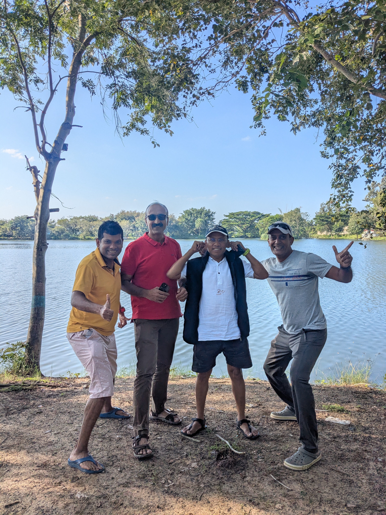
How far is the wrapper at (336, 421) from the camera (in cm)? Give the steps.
Opposite edges: (325, 418), (350, 423)
Real size ≈ 20.2 cm
Size in pixels = √((350 − 325)² + (423 − 418)²) = 25 px
Focal length ≈ 400 px
Depth = focal length × real size ÷ size in pixels = 400 × 20.2 ÷ 25 = 323.2 cm
